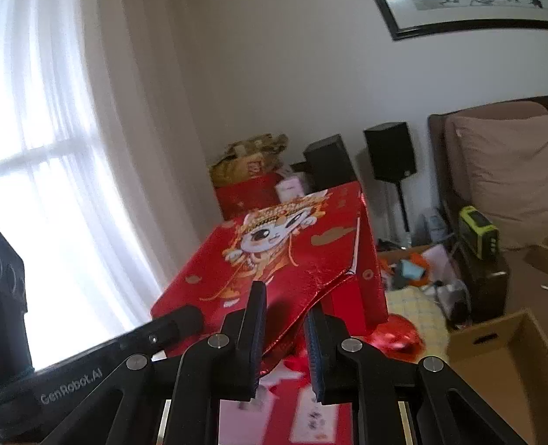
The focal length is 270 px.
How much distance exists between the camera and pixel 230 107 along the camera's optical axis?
136.0cm

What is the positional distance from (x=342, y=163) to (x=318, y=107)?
1.374ft

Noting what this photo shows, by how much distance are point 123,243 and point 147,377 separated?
72.3 cm

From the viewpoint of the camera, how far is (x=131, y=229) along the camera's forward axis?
0.661 metres

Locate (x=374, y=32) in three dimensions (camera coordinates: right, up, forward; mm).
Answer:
(447, 858, 939)

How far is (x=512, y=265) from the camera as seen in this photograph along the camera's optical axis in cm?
62.1

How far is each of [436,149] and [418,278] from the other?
638mm

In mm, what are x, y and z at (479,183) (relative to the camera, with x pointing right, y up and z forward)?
(769, 144, 794)

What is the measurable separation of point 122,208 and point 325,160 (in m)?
0.704

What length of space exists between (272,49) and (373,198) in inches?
35.95

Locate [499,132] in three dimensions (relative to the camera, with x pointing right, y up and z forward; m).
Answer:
(0.858, 0.344, 0.717)

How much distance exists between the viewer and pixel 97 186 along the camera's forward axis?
0.623 metres

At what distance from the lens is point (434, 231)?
3.163ft

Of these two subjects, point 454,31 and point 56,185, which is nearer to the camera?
point 56,185

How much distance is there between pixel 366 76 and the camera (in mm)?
1050

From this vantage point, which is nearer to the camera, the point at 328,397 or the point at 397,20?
the point at 328,397

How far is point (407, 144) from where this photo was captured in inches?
38.69

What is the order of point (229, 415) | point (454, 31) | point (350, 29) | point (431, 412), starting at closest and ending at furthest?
point (431, 412) → point (229, 415) → point (454, 31) → point (350, 29)

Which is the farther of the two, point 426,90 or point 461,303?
point 426,90

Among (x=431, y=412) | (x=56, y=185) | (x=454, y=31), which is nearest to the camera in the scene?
(x=431, y=412)

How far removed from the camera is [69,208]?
561mm

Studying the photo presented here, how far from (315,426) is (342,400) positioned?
0.261 metres

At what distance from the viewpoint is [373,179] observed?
1.220m
